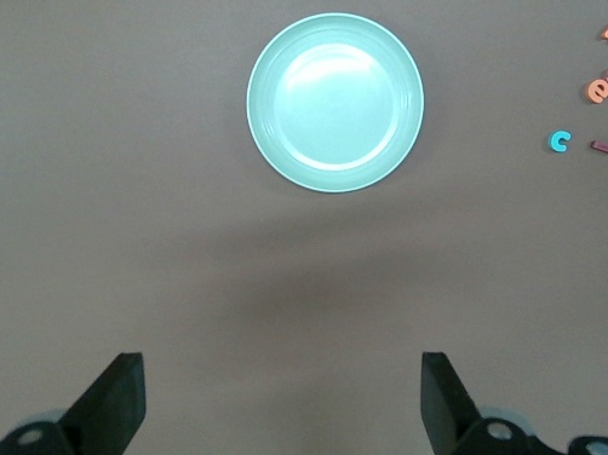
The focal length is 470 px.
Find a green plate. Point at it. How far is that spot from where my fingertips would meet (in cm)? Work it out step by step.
Where the fingertips would meet: at (284, 362), depth ≈ 16.4 cm
Green plate: at (336, 88), depth ≈ 53.7 cm
Forward = object depth − fingertip depth = 53.7 − 16.4 = 37.3 cm
Right of the fingertips ≈ 3.6 cm
Down from the fingertips ≈ -17.3 cm
Total distance = √(forward² + right² + down²) = √(37.3² + 3.6² + (-17.3)²) = 41.3 cm
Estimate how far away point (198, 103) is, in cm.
54.4
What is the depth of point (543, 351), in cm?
59.9
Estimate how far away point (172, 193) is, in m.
0.560
